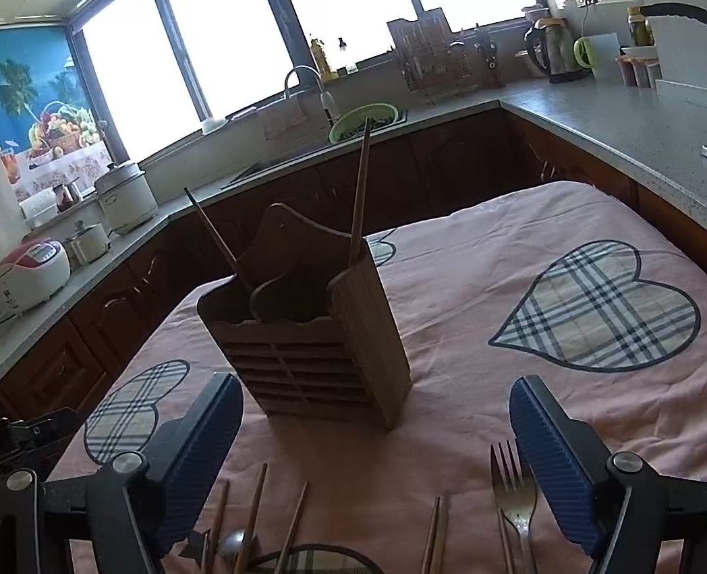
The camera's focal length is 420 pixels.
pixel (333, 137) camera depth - 1703 millimetres
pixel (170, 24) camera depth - 1906 millimetres
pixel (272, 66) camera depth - 2016 millimetres
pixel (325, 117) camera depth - 1910 millimetres
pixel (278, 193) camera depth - 1581 millimetres
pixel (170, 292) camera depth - 1609 millimetres
